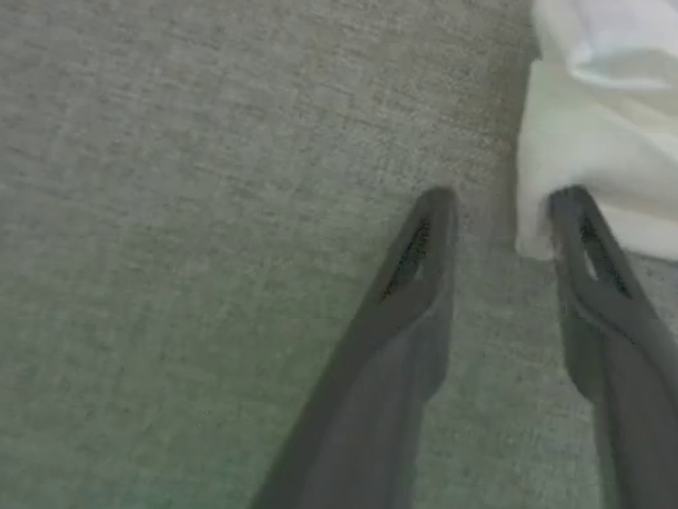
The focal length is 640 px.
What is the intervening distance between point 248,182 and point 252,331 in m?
0.024

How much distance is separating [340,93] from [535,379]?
6.1cm

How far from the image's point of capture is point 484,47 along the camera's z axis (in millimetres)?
114

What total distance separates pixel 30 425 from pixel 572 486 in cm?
8.7

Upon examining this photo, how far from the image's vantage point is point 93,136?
11.2 centimetres

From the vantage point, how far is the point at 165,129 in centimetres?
11.2

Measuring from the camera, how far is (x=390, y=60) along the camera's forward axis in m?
0.113

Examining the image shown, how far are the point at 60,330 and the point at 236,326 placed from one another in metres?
0.027

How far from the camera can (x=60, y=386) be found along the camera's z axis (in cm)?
11.3

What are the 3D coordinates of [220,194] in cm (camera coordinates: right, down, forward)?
(-1.9, -1.0, 11.2)

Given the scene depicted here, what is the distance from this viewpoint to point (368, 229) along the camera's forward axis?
0.110 m

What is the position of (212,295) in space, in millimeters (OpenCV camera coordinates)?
(-20, 6, 112)

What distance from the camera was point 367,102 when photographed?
0.113 metres

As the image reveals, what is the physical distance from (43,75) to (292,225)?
0.155 ft

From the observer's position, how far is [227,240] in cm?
11.2

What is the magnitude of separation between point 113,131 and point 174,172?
0.012 metres

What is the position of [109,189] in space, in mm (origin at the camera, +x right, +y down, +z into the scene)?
(-37, -11, 112)

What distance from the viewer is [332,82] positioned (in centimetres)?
11.3
